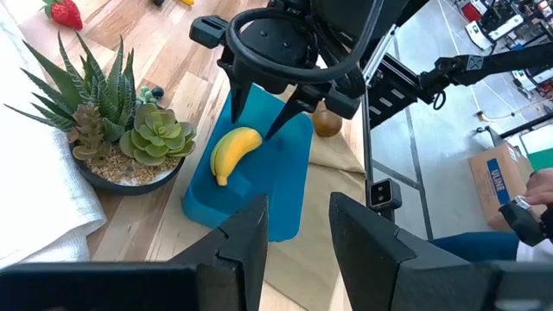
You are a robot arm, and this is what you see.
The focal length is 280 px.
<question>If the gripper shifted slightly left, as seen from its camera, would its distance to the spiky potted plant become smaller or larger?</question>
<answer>smaller</answer>
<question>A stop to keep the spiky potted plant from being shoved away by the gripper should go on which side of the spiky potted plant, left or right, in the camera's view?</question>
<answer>left</answer>
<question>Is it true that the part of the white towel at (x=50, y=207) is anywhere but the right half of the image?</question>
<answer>yes</answer>
